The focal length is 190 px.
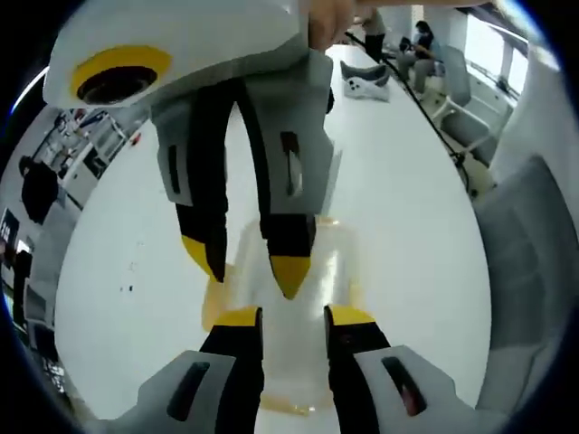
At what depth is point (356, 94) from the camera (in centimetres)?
43.0

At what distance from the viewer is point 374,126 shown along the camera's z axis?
14.27 inches

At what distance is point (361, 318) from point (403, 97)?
64.2 centimetres

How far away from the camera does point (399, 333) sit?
0.17 meters

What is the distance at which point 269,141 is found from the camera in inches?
2.63

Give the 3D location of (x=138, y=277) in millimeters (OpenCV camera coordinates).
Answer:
(-270, 103, 239)

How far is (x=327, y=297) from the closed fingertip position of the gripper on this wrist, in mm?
97

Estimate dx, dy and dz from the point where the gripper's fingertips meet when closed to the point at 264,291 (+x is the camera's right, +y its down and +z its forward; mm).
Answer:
(-33, 38, 91)

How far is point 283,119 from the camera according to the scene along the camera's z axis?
2.42 inches

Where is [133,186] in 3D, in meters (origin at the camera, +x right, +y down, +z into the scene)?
(-0.436, -0.083, 0.379)

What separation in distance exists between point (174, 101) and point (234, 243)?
213mm

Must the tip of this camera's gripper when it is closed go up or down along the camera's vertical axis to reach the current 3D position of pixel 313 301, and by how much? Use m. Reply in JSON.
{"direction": "down", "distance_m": 0.045}

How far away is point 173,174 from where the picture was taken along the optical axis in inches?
3.46

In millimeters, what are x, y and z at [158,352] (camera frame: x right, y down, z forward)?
(-197, 196, 173)

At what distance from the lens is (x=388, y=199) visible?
262 millimetres

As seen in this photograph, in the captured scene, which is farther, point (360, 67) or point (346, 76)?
point (360, 67)

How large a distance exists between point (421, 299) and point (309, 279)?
0.472 ft

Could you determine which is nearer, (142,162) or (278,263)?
(278,263)

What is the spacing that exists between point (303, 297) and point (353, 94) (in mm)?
510

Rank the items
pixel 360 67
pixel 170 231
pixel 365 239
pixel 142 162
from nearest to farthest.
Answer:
pixel 365 239 < pixel 170 231 < pixel 142 162 < pixel 360 67

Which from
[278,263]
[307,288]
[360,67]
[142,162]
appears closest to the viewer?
[278,263]

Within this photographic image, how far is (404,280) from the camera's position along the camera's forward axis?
0.20 metres

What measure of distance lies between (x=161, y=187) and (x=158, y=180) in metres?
0.04

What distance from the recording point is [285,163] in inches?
2.75

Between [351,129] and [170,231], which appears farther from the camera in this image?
[351,129]

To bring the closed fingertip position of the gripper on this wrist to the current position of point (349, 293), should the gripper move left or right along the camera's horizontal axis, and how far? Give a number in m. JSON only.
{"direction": "right", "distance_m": 0.065}

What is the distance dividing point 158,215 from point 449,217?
511mm
